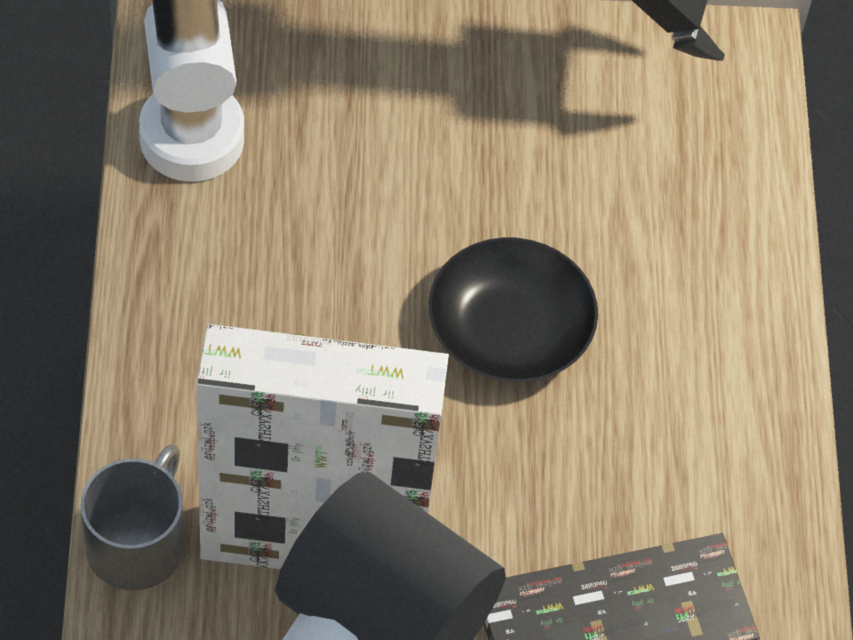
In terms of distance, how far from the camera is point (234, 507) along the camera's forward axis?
2174mm

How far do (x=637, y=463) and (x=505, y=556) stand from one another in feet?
0.50

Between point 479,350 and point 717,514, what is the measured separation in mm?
259

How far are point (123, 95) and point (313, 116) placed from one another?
181mm

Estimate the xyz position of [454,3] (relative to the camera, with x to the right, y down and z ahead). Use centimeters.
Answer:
(2.7, -31.0, 259.6)

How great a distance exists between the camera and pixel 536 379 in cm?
234.1

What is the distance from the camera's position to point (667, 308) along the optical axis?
242.5 cm

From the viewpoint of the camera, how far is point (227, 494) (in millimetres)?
2157

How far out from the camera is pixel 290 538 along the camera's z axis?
2211 mm

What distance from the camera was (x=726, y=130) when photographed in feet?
8.32

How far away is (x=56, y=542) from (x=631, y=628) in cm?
100.9

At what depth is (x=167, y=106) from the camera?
93.32 inches

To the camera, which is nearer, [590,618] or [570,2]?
[590,618]

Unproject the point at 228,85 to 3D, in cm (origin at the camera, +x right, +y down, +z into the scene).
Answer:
(-17.6, -20.8, 235.8)

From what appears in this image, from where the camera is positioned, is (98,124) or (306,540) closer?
(306,540)

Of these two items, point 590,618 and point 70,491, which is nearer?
point 590,618

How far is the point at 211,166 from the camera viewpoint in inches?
96.42
